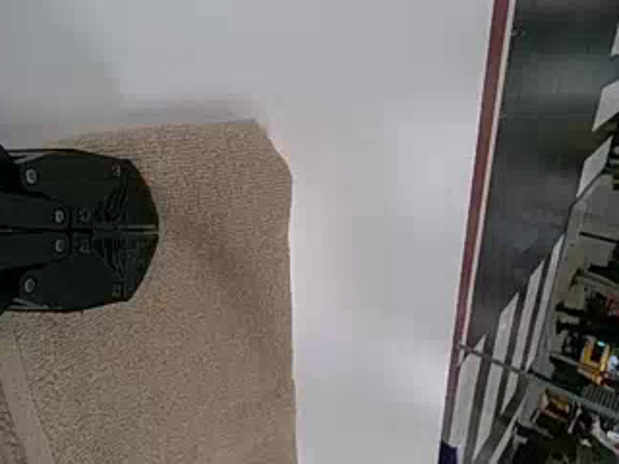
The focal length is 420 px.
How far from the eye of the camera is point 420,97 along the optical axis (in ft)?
1.264

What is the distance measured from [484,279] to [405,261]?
135.17 inches

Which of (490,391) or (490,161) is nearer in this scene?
(490,161)

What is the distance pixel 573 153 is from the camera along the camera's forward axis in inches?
193.95

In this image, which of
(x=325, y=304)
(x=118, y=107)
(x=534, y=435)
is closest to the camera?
(x=118, y=107)

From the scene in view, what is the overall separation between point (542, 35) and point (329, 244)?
3676 mm

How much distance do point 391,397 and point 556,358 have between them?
305.20 inches

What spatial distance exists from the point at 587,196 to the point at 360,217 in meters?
6.905

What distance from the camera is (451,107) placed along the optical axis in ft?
1.437

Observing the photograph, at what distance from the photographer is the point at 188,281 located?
0.760 feet

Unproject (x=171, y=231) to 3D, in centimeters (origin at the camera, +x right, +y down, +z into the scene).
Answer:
(-7.2, -0.1, 21.6)

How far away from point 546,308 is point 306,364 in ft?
20.967

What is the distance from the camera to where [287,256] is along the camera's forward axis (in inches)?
11.40

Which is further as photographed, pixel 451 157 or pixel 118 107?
pixel 451 157

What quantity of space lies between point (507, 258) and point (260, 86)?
4.145 metres

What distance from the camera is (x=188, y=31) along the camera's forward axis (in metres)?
0.202

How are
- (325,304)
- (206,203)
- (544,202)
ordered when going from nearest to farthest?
(206,203) < (325,304) < (544,202)

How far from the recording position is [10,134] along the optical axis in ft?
0.520

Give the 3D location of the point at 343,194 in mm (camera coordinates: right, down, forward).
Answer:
(26, -30, 333)

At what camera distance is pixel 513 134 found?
323.2 cm

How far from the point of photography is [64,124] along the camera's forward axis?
0.172 m

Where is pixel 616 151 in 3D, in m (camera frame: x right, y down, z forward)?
(5.138, -1.349, 7.102)
